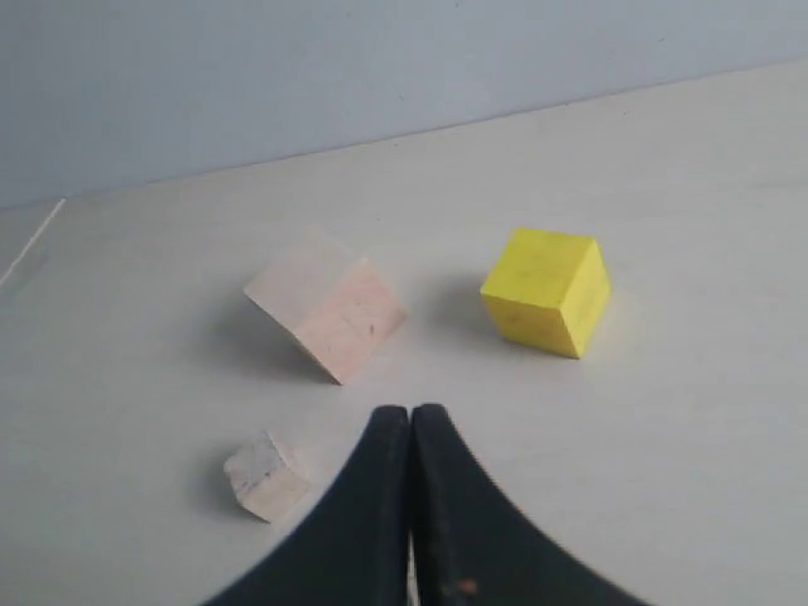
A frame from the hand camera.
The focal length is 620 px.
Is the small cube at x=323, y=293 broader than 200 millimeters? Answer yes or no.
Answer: No
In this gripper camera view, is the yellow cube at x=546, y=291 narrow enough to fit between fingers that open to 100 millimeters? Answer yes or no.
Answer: Yes
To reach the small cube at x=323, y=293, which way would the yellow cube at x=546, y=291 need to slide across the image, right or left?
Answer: Left
